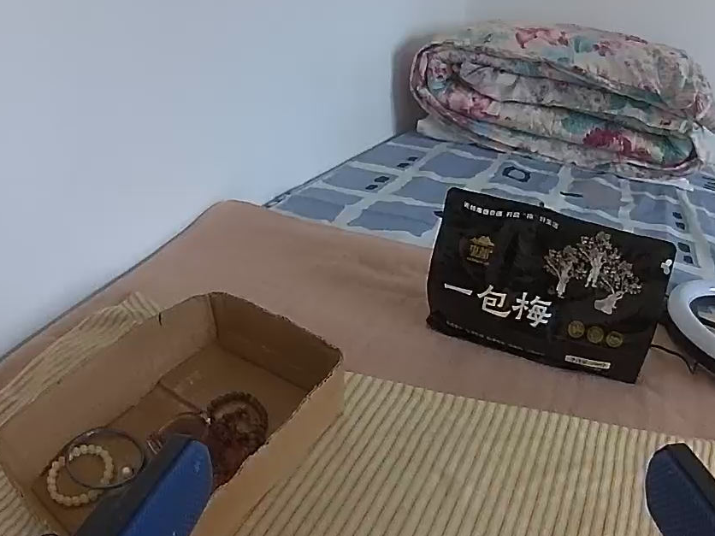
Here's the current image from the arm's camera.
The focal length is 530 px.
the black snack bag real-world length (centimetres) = 24.3
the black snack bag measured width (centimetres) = 15.0
